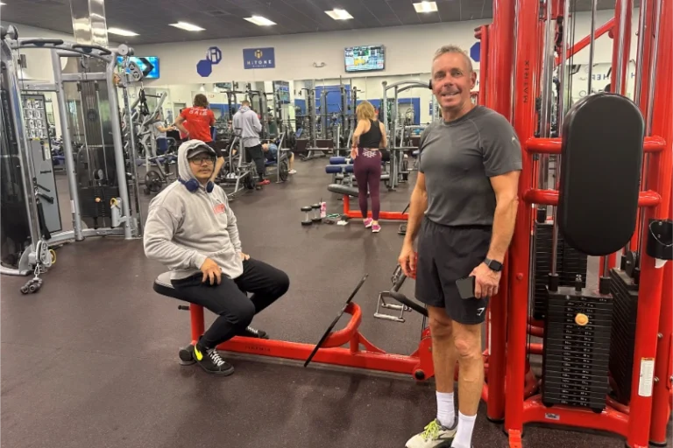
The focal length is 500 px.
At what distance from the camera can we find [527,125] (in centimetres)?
167

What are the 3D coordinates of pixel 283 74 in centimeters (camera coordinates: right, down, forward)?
(-155, -437, 1463)

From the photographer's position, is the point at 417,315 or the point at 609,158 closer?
the point at 609,158

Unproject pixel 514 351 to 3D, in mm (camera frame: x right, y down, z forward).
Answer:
(656, 469, 1842)

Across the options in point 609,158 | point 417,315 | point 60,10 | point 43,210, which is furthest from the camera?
point 60,10

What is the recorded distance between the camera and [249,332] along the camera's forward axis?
2871 millimetres

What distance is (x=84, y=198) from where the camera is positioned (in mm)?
5402

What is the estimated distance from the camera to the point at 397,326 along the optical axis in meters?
3.06

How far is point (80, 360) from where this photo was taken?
9.01ft

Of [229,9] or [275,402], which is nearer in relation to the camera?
[275,402]

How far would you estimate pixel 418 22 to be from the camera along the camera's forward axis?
1283 centimetres

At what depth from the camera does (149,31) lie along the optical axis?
13422 mm

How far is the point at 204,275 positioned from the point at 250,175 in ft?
21.0

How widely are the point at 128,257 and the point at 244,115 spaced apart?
4090mm

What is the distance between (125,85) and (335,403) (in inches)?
170

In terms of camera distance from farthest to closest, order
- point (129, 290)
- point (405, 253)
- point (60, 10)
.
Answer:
point (60, 10), point (129, 290), point (405, 253)

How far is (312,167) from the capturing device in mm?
12062

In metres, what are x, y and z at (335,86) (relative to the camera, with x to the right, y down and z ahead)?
(-0.04, -3.91, 14.18)

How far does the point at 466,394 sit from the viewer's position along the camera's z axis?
180 cm

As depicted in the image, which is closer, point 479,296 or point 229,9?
point 479,296

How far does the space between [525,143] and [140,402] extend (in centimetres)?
199

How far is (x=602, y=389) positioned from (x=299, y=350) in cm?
140

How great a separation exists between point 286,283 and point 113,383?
38.7 inches
